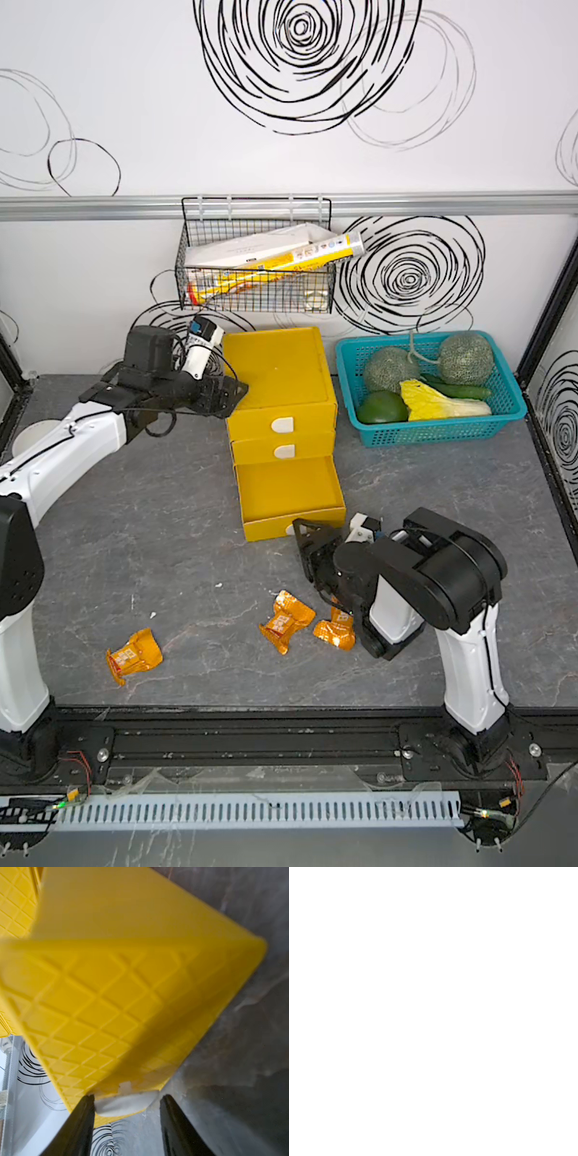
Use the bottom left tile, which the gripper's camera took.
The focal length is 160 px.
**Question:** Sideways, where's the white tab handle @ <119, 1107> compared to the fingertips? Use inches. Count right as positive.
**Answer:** -0.2

